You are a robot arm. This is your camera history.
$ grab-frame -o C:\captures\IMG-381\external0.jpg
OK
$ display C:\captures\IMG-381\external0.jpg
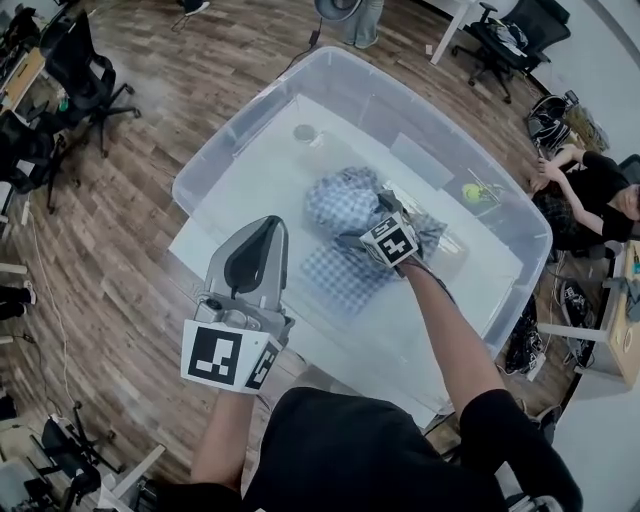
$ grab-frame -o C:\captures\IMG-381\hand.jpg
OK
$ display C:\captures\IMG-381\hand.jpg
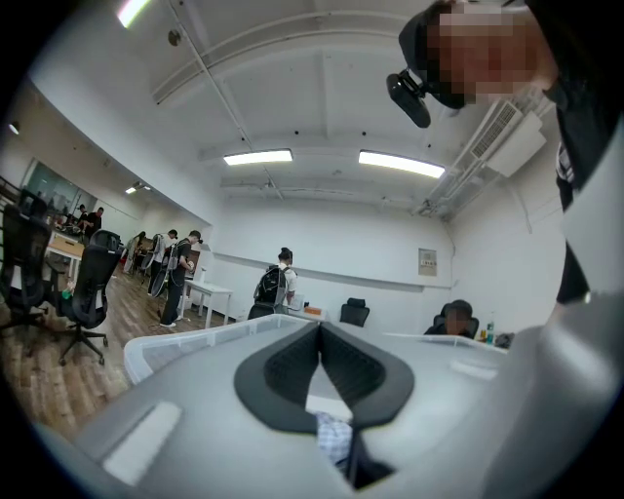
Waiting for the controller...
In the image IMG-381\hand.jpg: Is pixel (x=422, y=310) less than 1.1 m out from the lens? No.
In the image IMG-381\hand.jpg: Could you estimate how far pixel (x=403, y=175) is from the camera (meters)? Approx. 2.27 m.
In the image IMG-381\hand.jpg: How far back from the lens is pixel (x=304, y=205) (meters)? Approx. 3.16 m.
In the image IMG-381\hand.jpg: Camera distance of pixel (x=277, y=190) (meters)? Approx. 2.93 m.
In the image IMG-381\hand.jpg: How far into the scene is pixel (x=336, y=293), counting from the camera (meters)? Approx. 2.66 m.
